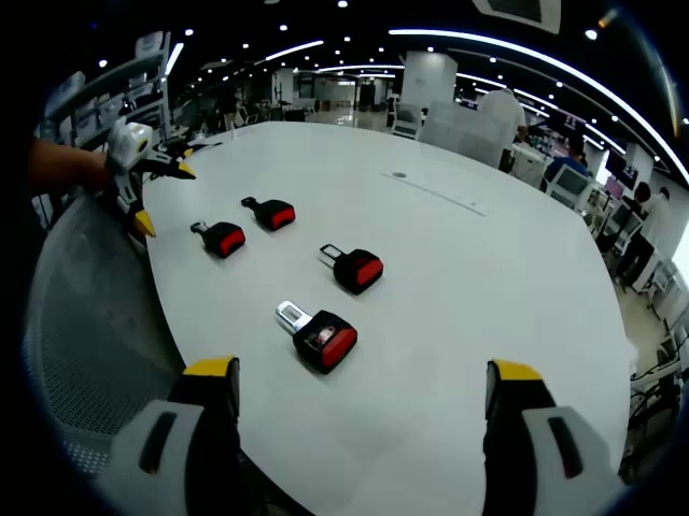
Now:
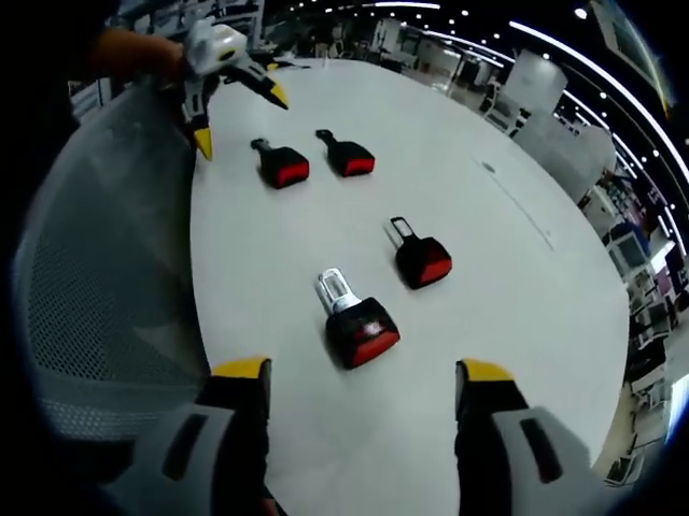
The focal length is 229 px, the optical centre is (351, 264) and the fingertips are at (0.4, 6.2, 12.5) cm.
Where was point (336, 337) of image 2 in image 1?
[304, 350]
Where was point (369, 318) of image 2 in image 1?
[325, 326]
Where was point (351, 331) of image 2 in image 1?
[313, 340]
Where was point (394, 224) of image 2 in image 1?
[324, 251]
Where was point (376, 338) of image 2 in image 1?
[333, 338]
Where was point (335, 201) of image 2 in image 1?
[272, 253]
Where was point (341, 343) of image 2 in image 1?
[310, 353]
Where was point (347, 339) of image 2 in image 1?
[312, 348]
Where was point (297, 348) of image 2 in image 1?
[276, 367]
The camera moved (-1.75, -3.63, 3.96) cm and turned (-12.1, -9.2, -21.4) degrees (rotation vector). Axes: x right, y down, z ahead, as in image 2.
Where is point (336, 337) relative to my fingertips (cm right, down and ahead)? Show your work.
Match in image 1: (304, 350)
Lens distortion: small
Corrected for the turn = (304, 350) rotated by (12.1, 9.2, 21.4) degrees = (325, 283)
Disparity in y = 283 - 337 = -54 px
Pixels from centre = 283 - 264 = 19 px
Depth = (focal length × move down - pixels from centre × move ahead) / disparity = (229 × (-3.63) - 19 × 3.96) / (-54) = (-831.27 - 75.24) / (-54) = -906.51 / (-54) = 16.8 cm
Right of the camera = (x - centre x) × depth / focal length = (336 - 351) × 16.8 / 229 = -1.1 cm
Down from the camera = (y - centre y) × depth / focal length = (337 - 264) × 16.8 / 229 = 5.4 cm
Offset = (right, down, depth) - fingertips = (-1.1, 5.4, 16.8) - (0.4, 6.2, 12.5) = (-1.5, -0.8, 4.3) cm
Would closing now pinch that exact spot? no
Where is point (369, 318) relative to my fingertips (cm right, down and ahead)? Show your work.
Match in image 1: (325, 326)
Lens distortion: small
Corrected for the turn = (325, 326) rotated by (12.1, 9.2, 21.4) degrees = (350, 270)
Disparity in y = 270 - 318 = -48 px
Pixels from centre = 270 - 264 = 6 px
Depth = (focal length × move down - pixels from centre × move ahead) / disparity = (229 × (-3.63) - 6 × 3.96) / (-48) = (-831.27 - 23.76) / (-48) = -855.03 / (-48) = 17.8 cm
Right of the camera = (x - centre x) × depth / focal length = (369 - 351) × 17.8 / 229 = 1.4 cm
Down from the camera = (y - centre y) × depth / focal length = (318 - 264) × 17.8 / 229 = 4.2 cm
Offset = (right, down, depth) - fingertips = (1.4, 4.2, 17.8) - (0.4, 6.2, 12.5) = (1.0, -2.0, 5.3) cm
Would closing now pinch that exact spot? no
